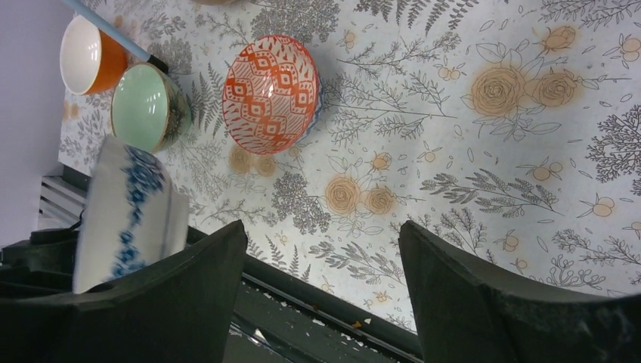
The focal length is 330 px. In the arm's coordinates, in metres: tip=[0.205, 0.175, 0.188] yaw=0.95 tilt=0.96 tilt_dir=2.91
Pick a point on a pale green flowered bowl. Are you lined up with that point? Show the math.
Pale green flowered bowl: at (150, 107)
Where the gripper would land if lowered straight down: (418, 201)
Offset right in the image ≈ -0.350 m
Offset up in the image ≈ 0.123 m
Image right, in the arm's axes = (cos(yaw), sin(yaw)) = (cos(0.95), sin(0.95)) = (0.582, 0.813)
Image up, in the arm's axes = (-sin(yaw), cos(yaw)) = (-0.813, 0.582)
Move = offset right · image right + offset up · image up = -0.350 · (0.582, 0.813) + 0.123 · (-0.813, 0.582) = (-0.304, -0.213) m
Goal = tip + move = (0.205, 0.175) + (-0.304, -0.213) = (-0.099, -0.038) m
Length of the move = √((-0.304)² + (-0.213)²) = 0.371 m
Lined up (within 0.02 m)? 0.371 ≥ 0.02, so no
